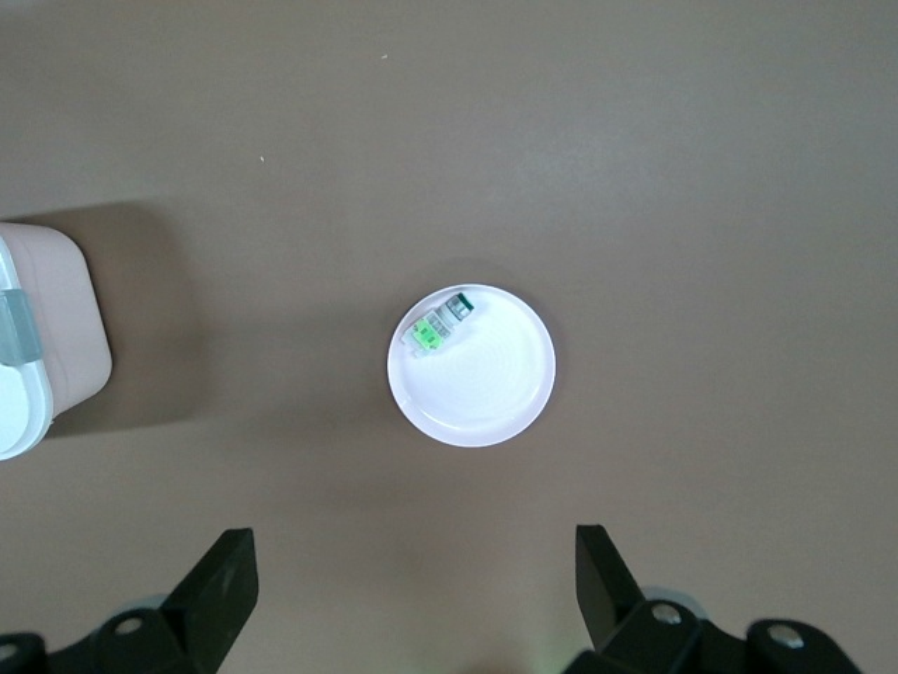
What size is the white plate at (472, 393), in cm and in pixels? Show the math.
Actual size ≈ 18.5 cm
Edges: (387, 365), (554, 365)
Size in the image = 554 − 387 = 167 px
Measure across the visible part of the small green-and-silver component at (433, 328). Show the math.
Actual size ≈ 7.9 cm
Edges: (414, 348), (465, 297)
Size in the image = √((465 − 414)² + (348 − 297)²) = 72 px
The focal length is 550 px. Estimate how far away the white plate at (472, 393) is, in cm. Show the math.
Depth = focal length × actual size / size in the image = 550 × 18.5 / 167 = 60.9 cm
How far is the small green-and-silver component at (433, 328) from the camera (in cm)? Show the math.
Depth = focal length × actual size / size in the image = 550 × 7.9 / 72 = 60.3 cm
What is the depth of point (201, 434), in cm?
64.8
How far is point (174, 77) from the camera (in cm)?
56.8
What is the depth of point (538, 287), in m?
0.596
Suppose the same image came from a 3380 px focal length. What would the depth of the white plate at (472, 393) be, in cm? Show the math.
Depth = focal length × actual size / size in the image = 3380 × 18.5 / 167 = 374.4 cm
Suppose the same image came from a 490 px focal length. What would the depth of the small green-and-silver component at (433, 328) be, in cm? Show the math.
Depth = focal length × actual size / size in the image = 490 × 7.9 / 72 = 53.8 cm
